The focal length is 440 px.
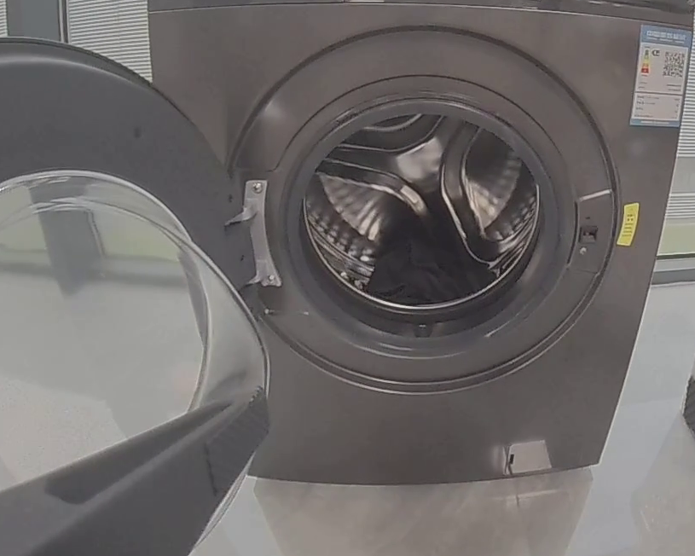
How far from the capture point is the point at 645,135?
0.386m

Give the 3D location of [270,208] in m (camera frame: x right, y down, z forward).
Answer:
(-0.087, -0.075, 0.500)

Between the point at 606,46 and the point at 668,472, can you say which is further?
the point at 668,472

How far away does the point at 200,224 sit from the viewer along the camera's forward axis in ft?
1.369

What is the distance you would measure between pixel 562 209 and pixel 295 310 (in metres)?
0.342

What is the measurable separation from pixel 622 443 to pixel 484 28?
760 millimetres

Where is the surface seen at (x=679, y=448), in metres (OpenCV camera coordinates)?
(0.578, 0.353, 0.667)

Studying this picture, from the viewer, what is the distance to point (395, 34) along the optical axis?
0.383m

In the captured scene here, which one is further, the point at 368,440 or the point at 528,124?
the point at 368,440

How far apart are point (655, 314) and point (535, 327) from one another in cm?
73.9

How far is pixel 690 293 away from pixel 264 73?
49.73 inches

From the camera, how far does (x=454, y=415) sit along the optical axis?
62.1 centimetres

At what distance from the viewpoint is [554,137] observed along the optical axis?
16.31 inches

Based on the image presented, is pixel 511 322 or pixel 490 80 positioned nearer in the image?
pixel 490 80

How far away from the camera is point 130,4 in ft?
3.257

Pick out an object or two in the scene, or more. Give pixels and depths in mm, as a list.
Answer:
- machine (425, 187): 734 mm

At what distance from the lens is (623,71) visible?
35.5cm

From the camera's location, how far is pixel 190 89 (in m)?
0.440
